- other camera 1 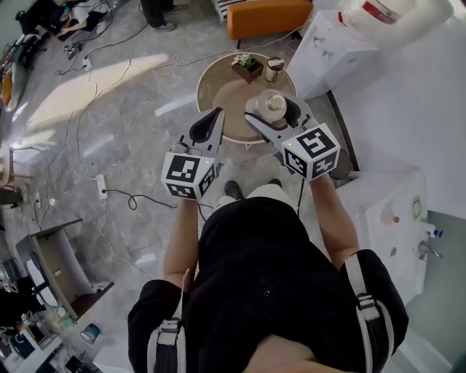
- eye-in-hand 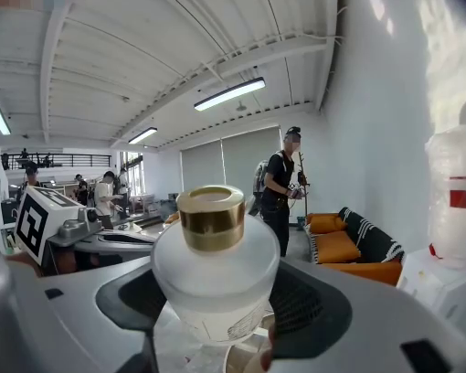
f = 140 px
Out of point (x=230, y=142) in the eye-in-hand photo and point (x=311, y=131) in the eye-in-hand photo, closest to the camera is point (x=311, y=131) in the eye-in-hand photo.
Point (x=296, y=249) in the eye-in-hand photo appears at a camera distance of 2.10m.
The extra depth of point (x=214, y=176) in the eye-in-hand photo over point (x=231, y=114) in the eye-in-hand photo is 0.99m.
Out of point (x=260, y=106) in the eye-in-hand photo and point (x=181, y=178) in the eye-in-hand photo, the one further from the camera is point (x=181, y=178) in the eye-in-hand photo.
